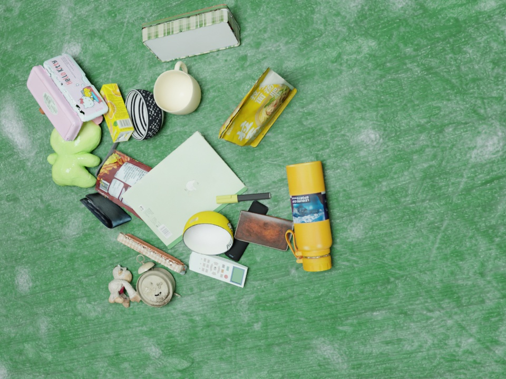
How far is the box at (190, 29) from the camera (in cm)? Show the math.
Edges: (144, 44), (237, 23)
Physical size across the view ≈ 21.6 cm
Size in the image = √((237 - 144)² + (44 - 23)²) = 95 px
Focal length ≈ 480 px
Distance = focal length × physical size / size in the image = 480 × 21.6 / 95 = 109.1 cm
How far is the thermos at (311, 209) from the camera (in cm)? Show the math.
Edges: (299, 163), (313, 271)
Physical size across the view ≈ 23.7 cm
Size in the image = √((313 - 299)² + (271 - 163)²) = 109 px
Distance = focal length × physical size / size in the image = 480 × 23.7 / 109 = 104.4 cm
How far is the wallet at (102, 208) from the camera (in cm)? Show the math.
Edges: (88, 194), (121, 224)
Physical size across the view ≈ 11.2 cm
Size in the image = √((121 - 88)² + (224 - 194)²) = 45 px
Distance = focal length × physical size / size in the image = 480 × 11.2 / 45 = 119.5 cm
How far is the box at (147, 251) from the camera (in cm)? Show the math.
Edges: (118, 234), (185, 270)
Physical size across the view ≈ 18.6 cm
Size in the image = √((185 - 118)² + (270 - 234)²) = 76 px
Distance = focal length × physical size / size in the image = 480 × 18.6 / 76 = 117.5 cm
